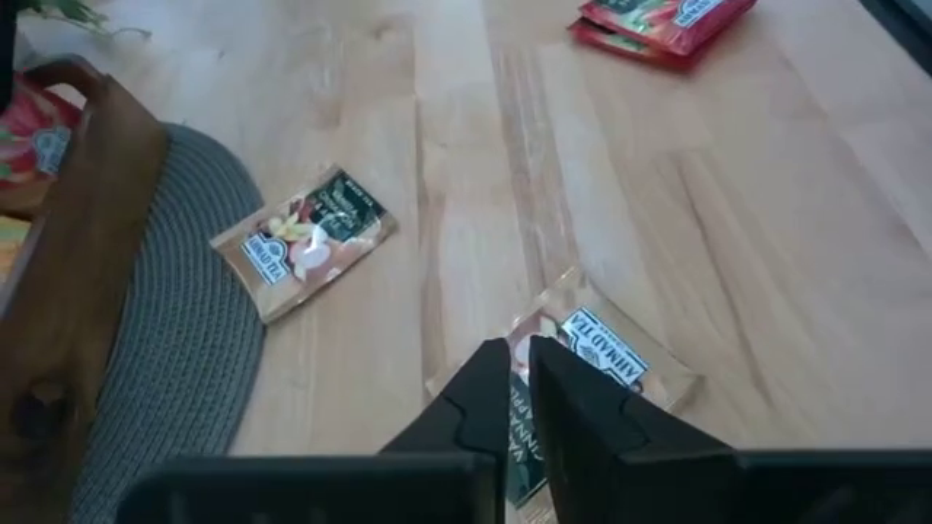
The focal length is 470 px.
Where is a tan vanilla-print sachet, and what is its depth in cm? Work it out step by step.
Location: (293, 246)
Edges: (241, 281), (369, 194)
Span in the image = √((369 - 241)² + (281 - 194)²) = 155 px
Physical span ≈ 7.3 cm
Distance = focal length · physical span / span in the image = 470 · 7.3 / 155 = 22.1 cm
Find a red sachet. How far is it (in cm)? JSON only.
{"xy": [672, 24], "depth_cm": 23.8}
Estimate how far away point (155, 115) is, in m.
0.331
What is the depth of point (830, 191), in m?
0.185
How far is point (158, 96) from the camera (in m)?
0.344
